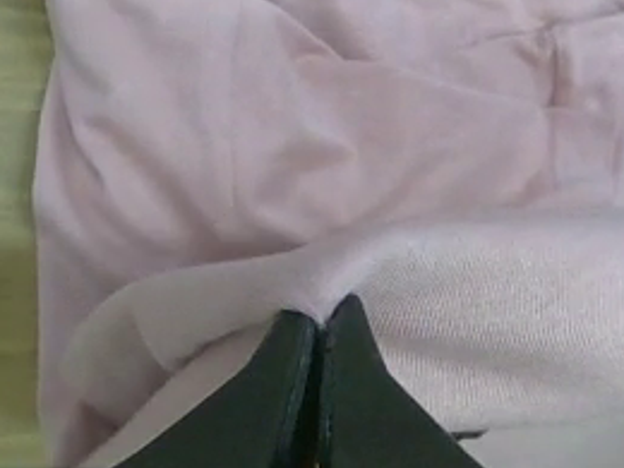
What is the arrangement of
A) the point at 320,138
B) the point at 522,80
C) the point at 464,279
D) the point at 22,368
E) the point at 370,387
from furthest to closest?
1. the point at 522,80
2. the point at 320,138
3. the point at 22,368
4. the point at 464,279
5. the point at 370,387

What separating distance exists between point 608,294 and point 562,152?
0.243 metres

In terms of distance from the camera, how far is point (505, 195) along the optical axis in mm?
387

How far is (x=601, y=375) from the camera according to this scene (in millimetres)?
171

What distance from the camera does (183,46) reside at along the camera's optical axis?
12.87 inches

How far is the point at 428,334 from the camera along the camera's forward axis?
0.156m

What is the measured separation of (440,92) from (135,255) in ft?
0.448

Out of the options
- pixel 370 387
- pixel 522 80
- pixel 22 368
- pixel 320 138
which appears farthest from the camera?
pixel 522 80

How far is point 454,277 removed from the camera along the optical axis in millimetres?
152

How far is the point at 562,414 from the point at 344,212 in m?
0.187

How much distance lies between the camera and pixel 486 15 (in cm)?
38.1

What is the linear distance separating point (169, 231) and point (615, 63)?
207 mm

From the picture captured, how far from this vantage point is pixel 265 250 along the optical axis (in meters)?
0.344

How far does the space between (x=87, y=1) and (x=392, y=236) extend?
0.202 meters

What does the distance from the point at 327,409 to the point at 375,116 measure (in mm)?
273

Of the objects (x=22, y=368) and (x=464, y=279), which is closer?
(x=464, y=279)

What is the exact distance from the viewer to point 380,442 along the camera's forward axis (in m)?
0.087

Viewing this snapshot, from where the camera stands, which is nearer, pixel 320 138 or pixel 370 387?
pixel 370 387

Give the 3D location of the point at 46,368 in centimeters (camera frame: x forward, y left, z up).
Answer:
(31.0, 8.5, -4.3)

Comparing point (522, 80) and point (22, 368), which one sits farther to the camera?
point (522, 80)

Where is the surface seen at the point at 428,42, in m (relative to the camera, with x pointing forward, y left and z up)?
(0.371, -0.047, 0.077)

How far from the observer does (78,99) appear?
315 mm

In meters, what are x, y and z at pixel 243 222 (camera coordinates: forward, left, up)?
(0.341, 0.024, 0.005)
